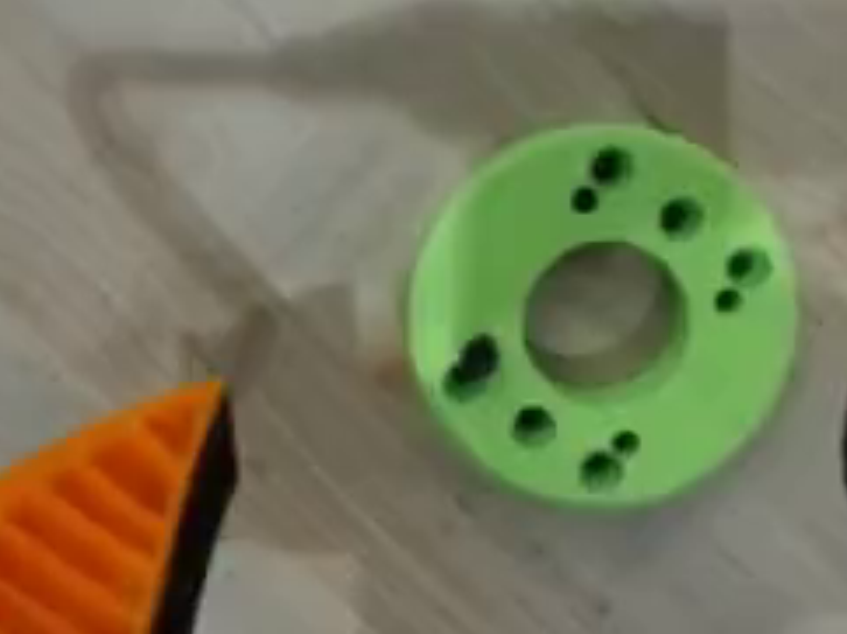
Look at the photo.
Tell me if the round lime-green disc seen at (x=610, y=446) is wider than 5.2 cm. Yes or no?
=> Yes
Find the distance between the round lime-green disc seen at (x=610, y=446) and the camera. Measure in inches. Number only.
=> 11.6
